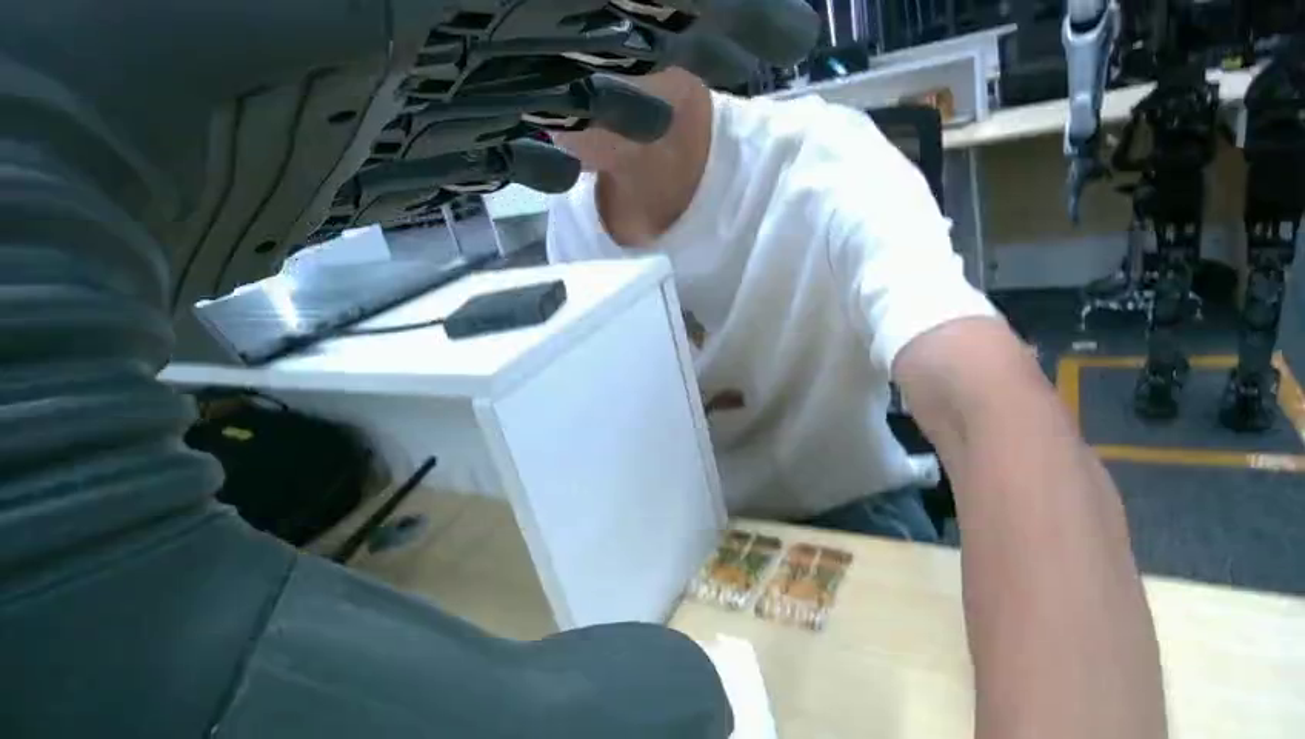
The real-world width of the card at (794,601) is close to 4.6 cm.
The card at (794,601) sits 49.6 cm from the camera.
